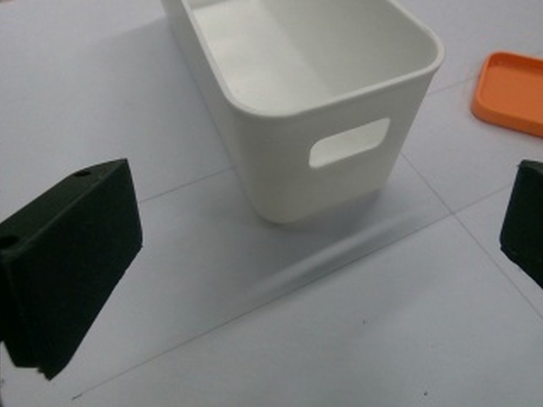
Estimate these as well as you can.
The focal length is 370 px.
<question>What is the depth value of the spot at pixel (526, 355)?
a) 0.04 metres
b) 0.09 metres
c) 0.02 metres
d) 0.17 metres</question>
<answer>d)</answer>
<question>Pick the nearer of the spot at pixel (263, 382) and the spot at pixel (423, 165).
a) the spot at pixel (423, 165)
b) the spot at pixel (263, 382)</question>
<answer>b)</answer>
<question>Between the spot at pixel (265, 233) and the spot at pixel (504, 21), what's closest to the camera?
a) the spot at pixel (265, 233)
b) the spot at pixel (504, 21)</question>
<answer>a)</answer>
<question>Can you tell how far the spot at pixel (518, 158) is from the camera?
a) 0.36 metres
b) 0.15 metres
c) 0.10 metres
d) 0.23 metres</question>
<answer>d)</answer>
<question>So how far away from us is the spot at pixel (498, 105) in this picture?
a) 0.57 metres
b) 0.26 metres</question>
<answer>b)</answer>
